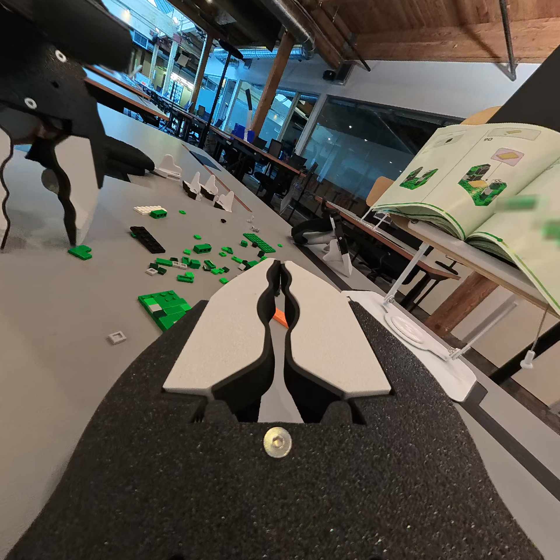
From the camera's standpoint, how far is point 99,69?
2.27 meters

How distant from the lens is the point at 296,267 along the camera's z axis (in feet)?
0.38

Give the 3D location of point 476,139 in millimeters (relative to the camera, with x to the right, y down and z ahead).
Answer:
(296, -211, 354)

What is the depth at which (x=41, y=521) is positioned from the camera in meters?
0.04

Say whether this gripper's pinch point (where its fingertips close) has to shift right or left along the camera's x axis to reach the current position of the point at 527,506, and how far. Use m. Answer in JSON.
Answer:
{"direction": "right", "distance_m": 0.222}

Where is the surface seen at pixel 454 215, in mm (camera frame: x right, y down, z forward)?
(235, -86, 316)

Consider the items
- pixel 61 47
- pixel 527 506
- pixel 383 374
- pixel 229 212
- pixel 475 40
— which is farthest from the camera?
pixel 475 40

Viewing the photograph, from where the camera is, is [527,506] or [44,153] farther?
[527,506]

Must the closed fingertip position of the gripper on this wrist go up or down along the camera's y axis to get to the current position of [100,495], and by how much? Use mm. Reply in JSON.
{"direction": "down", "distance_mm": 48}

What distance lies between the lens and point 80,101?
0.19 metres

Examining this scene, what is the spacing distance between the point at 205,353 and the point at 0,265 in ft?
0.68

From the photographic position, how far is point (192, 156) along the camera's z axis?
1.11 metres

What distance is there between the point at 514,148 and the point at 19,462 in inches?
21.34

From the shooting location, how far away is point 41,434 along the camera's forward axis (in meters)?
0.11

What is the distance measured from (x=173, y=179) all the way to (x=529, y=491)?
83.3 cm

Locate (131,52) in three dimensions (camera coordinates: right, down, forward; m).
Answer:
(-0.087, -0.134, 0.138)

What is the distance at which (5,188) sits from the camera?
168mm

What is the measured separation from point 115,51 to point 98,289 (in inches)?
6.27

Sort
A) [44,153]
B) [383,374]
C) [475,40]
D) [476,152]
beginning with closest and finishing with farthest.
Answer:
[383,374] → [44,153] → [476,152] → [475,40]

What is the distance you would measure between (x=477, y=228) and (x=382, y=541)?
40.6 cm

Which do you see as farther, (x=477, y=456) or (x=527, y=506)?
(x=527, y=506)

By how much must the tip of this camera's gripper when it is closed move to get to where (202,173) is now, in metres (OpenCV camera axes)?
(-0.294, -0.394, 0.752)

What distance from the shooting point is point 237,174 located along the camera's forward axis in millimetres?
3928

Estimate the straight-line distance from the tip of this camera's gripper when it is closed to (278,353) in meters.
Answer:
0.12

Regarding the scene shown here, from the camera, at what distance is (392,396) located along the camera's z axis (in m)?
0.06

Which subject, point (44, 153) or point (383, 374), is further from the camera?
point (44, 153)

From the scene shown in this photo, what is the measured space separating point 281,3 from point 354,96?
6.095ft
